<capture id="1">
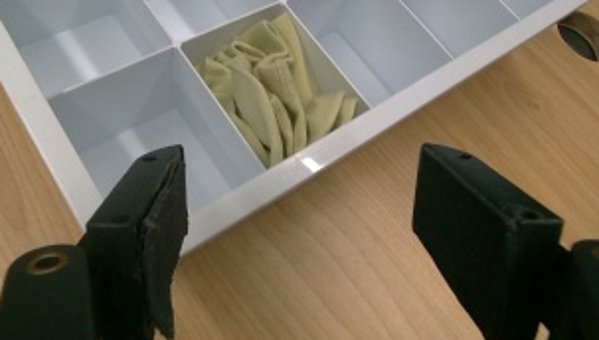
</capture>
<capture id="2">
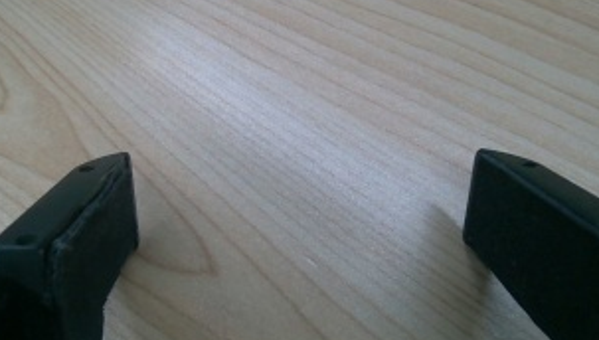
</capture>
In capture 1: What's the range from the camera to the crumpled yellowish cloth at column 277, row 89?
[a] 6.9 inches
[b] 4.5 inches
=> a
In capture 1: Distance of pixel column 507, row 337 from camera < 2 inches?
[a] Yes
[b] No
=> b
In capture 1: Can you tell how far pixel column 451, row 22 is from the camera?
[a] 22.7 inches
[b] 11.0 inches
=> b
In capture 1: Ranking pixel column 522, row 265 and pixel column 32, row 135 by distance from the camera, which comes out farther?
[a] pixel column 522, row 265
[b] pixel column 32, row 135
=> b
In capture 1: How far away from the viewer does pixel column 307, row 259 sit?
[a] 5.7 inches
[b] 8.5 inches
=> b
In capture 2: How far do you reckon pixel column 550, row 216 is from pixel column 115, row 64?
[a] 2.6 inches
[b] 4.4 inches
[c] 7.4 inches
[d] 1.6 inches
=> b
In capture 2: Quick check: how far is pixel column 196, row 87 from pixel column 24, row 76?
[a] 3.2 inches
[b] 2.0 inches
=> b
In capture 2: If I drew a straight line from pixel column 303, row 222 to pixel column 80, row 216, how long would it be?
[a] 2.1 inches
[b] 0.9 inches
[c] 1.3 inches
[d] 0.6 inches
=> a
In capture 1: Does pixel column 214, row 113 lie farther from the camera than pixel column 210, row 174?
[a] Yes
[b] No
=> b
